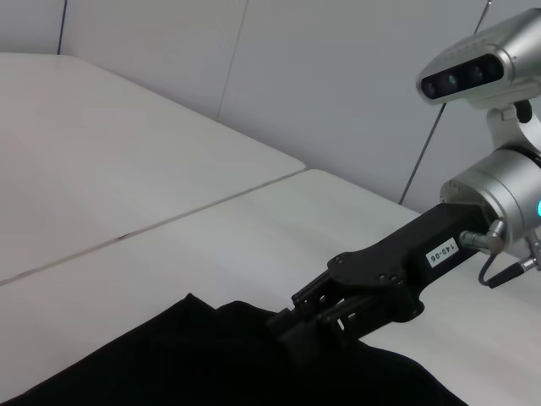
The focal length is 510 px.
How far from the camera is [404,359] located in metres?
0.414

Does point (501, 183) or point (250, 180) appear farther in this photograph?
point (250, 180)

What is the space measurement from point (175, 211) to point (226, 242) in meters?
0.076

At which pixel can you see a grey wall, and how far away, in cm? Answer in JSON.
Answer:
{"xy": [338, 85], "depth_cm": 88.2}

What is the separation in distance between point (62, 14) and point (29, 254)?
2.591ft

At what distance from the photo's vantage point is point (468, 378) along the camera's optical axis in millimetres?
464

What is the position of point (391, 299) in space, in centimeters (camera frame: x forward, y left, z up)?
(32.7, -8.0, -5.9)

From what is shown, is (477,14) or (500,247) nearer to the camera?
(500,247)

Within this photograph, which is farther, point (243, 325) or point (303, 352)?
point (243, 325)

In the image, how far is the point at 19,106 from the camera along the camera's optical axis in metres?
0.737

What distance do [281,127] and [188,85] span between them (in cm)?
21.0

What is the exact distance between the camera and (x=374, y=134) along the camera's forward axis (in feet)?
2.886

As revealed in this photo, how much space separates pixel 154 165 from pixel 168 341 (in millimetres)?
364

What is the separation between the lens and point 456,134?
82.5 centimetres

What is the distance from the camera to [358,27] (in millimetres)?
844

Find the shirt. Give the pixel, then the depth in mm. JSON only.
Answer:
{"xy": [170, 364], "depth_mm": 358}

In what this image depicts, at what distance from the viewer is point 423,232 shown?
1.159 ft

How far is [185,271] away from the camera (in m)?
0.482

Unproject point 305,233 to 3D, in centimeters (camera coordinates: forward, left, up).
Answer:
(64.5, -5.1, -3.4)
